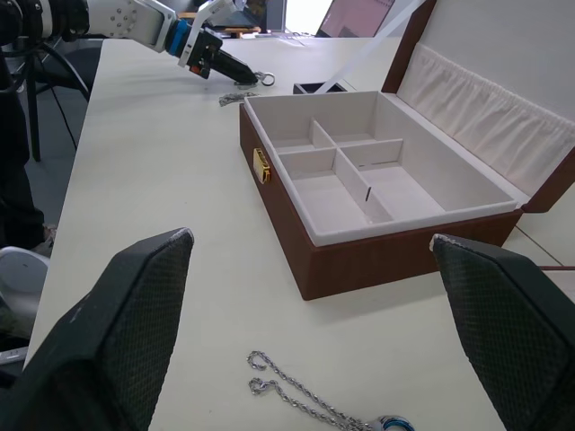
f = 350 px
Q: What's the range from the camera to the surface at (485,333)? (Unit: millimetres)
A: 77 millimetres from the camera.
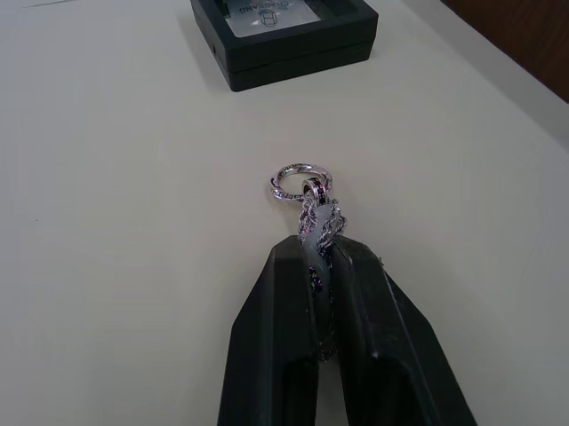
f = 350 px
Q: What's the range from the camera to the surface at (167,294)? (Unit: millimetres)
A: 100 millimetres from the camera.
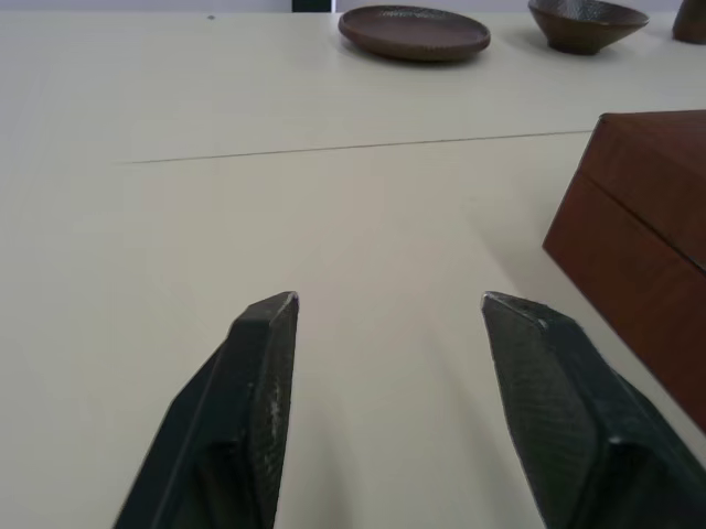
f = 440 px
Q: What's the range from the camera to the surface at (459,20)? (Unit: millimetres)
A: 559 millimetres from the camera.
